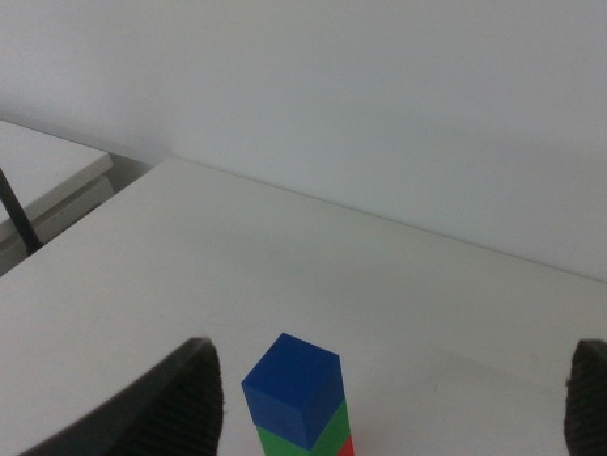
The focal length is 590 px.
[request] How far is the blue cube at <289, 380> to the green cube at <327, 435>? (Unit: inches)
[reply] 2.3 inches
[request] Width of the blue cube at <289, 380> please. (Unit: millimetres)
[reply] 63 millimetres
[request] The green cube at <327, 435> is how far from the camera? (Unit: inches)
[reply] 16.4 inches
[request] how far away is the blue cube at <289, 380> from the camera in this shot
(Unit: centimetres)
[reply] 38.9 centimetres
